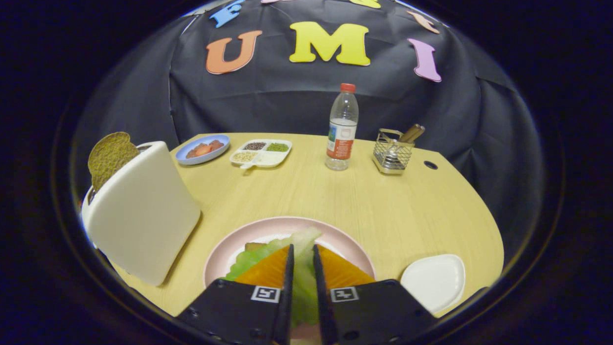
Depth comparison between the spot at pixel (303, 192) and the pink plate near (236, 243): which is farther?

The spot at pixel (303, 192).

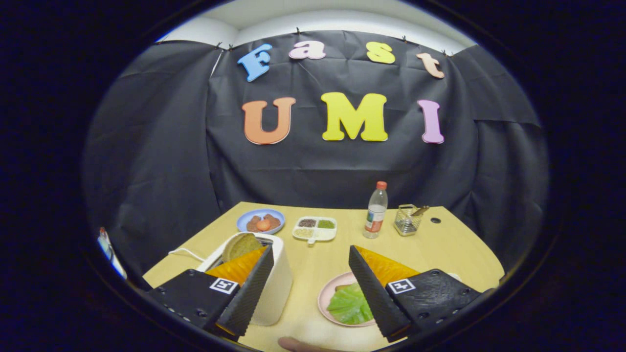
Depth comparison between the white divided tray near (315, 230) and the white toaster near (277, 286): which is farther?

The white divided tray.

